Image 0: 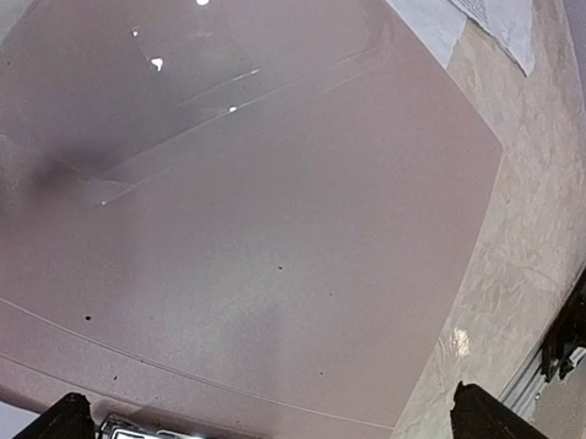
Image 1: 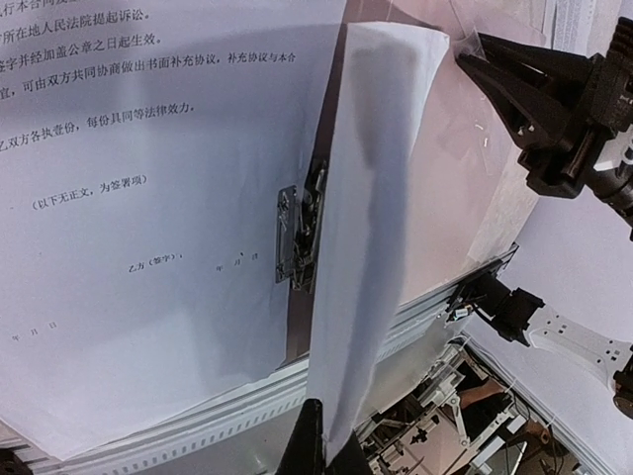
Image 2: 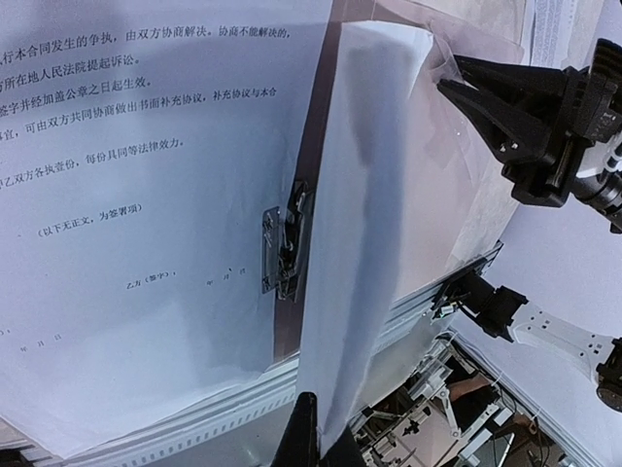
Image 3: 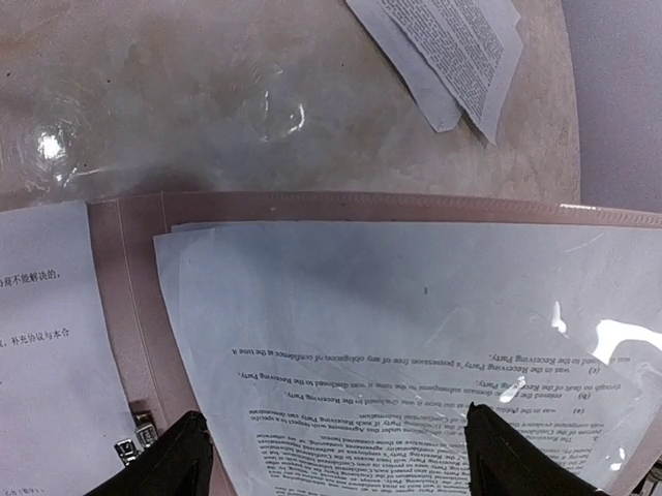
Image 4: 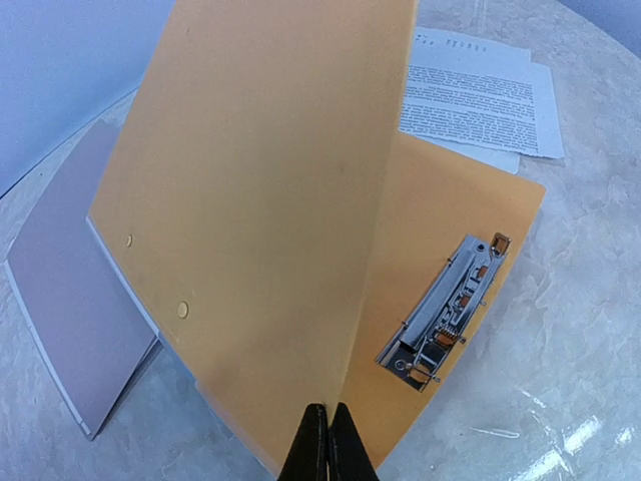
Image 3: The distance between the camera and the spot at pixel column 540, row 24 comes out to 0.325 metres.
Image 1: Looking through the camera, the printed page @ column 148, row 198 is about 0.132 metres away.
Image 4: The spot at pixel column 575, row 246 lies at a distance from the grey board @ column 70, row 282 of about 0.463 metres.
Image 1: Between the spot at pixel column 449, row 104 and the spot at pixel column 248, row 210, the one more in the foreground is the spot at pixel column 248, row 210.
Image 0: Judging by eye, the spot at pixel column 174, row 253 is 0.176 metres from the camera.
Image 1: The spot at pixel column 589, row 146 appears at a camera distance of 0.153 metres.
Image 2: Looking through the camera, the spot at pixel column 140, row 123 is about 0.116 metres away.
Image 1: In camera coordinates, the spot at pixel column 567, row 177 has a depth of 0.165 metres.
